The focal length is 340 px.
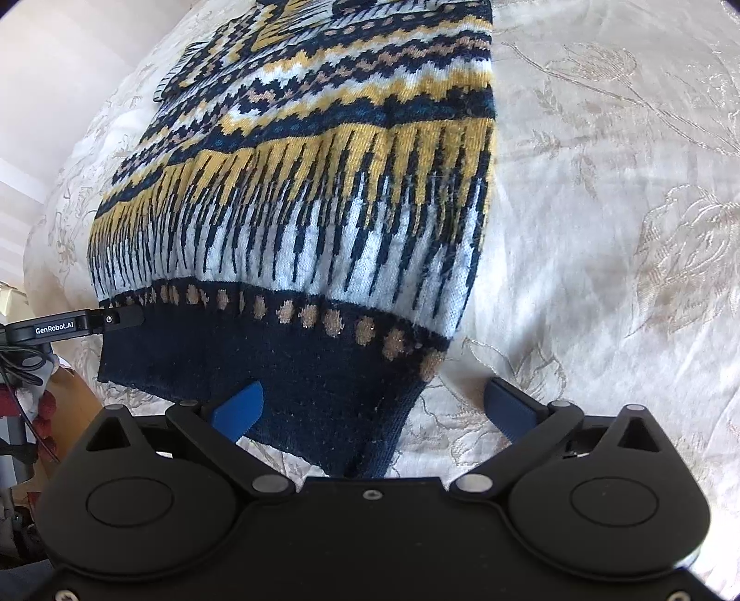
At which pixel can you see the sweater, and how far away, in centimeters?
[323,185], 15.9 centimeters

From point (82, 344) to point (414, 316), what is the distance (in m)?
0.38

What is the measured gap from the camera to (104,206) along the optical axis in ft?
0.89

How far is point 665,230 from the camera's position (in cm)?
9.1

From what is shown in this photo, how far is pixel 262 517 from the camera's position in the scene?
47 mm

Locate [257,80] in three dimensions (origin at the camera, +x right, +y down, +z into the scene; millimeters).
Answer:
(-95, -182, 225)

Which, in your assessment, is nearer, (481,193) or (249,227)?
(481,193)

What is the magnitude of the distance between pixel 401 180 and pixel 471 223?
0.126ft

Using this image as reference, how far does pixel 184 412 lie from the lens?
8.0 centimetres

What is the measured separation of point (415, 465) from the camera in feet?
0.44

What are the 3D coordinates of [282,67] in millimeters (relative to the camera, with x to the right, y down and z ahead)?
(-75, -191, 223)

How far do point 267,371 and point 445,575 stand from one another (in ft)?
0.47

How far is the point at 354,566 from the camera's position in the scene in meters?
0.04

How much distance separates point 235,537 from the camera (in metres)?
0.04

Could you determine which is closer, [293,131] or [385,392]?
[385,392]

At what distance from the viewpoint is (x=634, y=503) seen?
40 mm

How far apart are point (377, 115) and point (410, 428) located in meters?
0.15

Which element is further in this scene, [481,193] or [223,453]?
[481,193]
